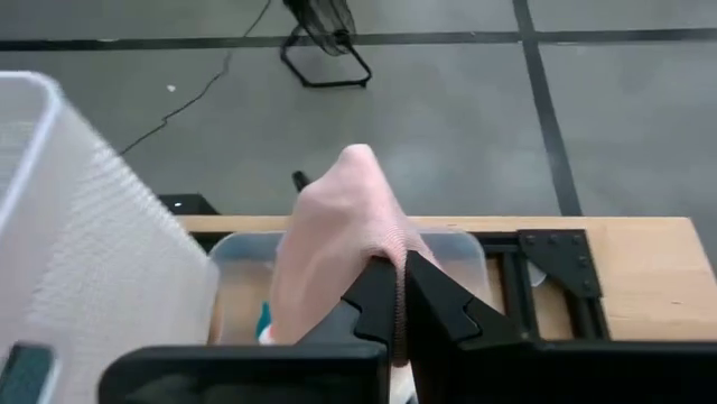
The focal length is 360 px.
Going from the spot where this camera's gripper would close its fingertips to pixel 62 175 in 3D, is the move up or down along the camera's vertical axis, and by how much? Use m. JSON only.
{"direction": "up", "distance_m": 0.029}

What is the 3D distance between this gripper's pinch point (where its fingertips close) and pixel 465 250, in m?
0.236

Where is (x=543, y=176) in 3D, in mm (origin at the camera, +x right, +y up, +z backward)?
(664, 91, -1354)

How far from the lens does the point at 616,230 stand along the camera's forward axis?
330 millimetres

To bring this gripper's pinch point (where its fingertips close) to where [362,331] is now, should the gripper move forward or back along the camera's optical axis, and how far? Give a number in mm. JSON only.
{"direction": "back", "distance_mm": 49}

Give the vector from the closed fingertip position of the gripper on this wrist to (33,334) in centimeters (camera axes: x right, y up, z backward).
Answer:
(-13.8, -3.3, -2.9)

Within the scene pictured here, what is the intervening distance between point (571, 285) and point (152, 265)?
310 mm

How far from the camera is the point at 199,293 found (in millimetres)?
294

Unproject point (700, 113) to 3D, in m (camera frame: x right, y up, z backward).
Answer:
(1.353, 0.352, -1.457)

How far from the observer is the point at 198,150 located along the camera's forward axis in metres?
1.463

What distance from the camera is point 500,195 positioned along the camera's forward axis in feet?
4.352

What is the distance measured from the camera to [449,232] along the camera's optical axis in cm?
31.8

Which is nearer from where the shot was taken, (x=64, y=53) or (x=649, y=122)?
(x=649, y=122)

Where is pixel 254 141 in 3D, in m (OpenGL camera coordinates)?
(-0.451, 0.240, -1.474)

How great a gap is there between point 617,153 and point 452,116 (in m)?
0.647

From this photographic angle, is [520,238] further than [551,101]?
No

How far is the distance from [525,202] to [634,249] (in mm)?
1043

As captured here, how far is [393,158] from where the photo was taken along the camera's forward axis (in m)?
1.412

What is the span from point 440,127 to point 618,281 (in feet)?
4.011

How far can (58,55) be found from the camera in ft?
5.755

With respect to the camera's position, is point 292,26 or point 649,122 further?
point 292,26

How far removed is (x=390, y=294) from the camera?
76 mm

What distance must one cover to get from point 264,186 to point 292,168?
4.97 inches

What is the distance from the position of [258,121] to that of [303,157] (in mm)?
276

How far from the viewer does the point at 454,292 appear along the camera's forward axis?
0.076 m

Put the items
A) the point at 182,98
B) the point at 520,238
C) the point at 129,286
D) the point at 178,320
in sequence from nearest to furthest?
the point at 129,286, the point at 178,320, the point at 520,238, the point at 182,98

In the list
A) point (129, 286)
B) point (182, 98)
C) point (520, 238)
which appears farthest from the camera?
point (182, 98)
